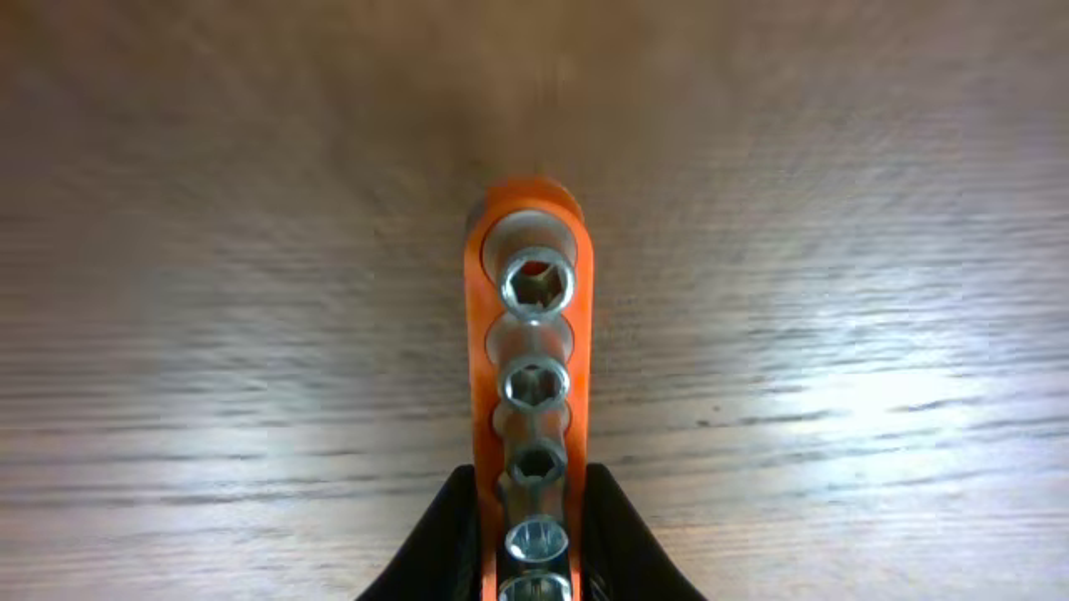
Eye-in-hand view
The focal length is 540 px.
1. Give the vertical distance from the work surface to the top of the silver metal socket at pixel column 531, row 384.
~28 millimetres.
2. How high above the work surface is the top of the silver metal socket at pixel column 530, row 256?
~24 millimetres.
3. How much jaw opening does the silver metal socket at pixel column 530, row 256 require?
~12 millimetres.
